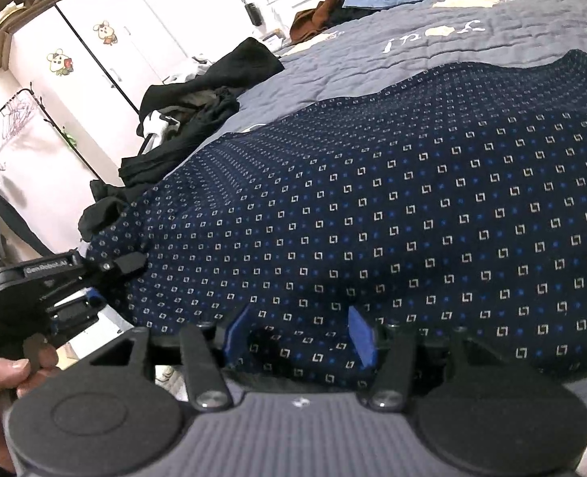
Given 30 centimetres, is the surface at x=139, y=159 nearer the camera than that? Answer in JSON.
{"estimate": false}
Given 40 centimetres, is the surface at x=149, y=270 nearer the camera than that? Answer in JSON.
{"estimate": true}
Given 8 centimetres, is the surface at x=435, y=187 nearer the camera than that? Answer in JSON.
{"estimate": false}
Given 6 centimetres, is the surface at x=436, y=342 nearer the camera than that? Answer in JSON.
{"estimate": false}
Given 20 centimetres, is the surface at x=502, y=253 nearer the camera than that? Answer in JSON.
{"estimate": true}
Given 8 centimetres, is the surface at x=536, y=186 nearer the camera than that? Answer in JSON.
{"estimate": false}
